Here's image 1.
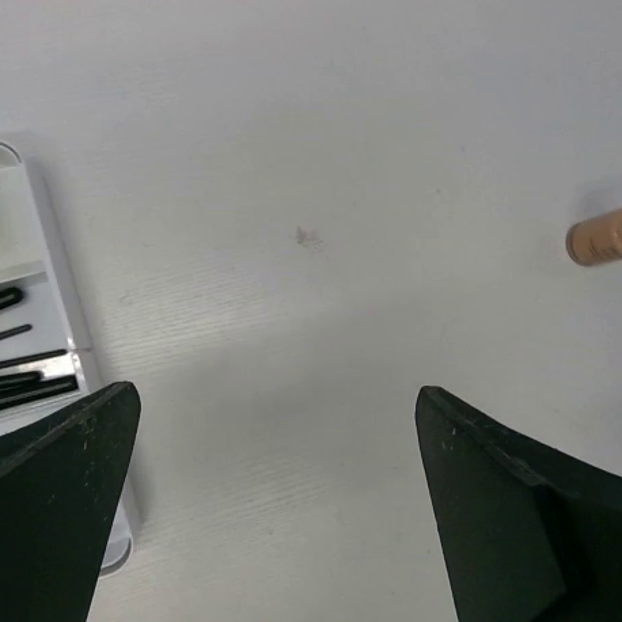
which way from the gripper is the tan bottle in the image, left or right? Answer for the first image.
Right

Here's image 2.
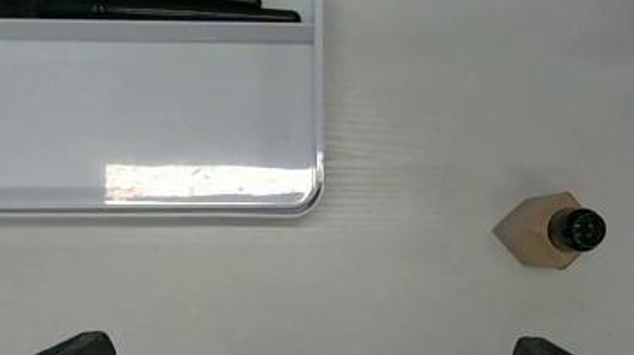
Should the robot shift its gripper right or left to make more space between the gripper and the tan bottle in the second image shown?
Left

